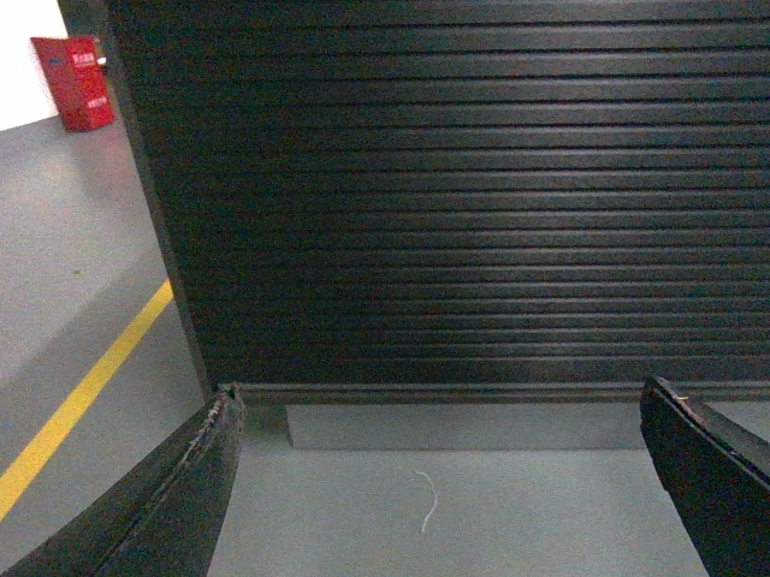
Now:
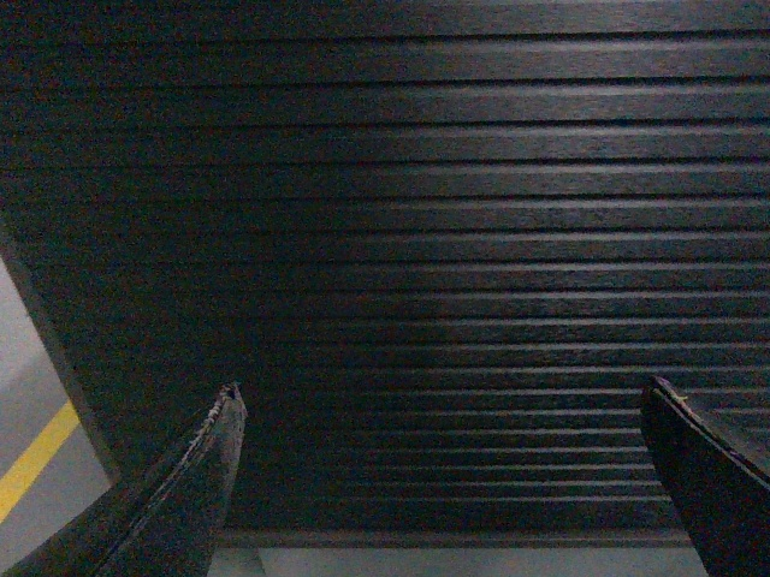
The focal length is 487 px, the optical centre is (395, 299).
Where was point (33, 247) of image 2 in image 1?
[162, 165]
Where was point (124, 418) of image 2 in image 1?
[208, 292]
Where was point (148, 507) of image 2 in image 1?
on the gripper
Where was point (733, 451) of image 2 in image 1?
on the gripper
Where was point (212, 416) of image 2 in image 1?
on the gripper
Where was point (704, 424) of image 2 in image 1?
on the gripper
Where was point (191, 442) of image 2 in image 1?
on the gripper
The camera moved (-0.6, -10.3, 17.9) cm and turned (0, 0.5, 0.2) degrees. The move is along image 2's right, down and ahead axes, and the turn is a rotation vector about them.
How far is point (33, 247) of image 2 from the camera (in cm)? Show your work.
In image 1: (162, 165)
Lens distortion: small
Corrected for the turn = (162, 165) rotated by (0, -0.5, -0.2) degrees = (156, 165)
Parallax in x = 156 - 33 = 123 px
Pixels from centre = 156 - 395 = -239 px
Depth = (focal length × move right - pixels from centre × move ahead) / parallax = (487 × (-0.6) - (-239) × 17.9) / 123 = (-292.2 - (-4278.1)) / 123 = 3985.9 / 123 = 32.4 cm
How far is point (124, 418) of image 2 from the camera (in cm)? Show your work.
In image 1: (208, 292)
Lens distortion: small
Corrected for the turn = (208, 292) rotated by (0, -0.5, -0.2) degrees = (203, 293)
Parallax in y = 293 - 418 = -125 px
Pixels from centre = 293 - 299 = -6 px
Depth = (focal length × move down - pixels from centre × move ahead) / parallax = (487 × (-10.3) - (-6) × 17.9) / (-125) = (-5016.1 - (-107.4)) / (-125) = -4908.7 / (-125) = 39.3 cm
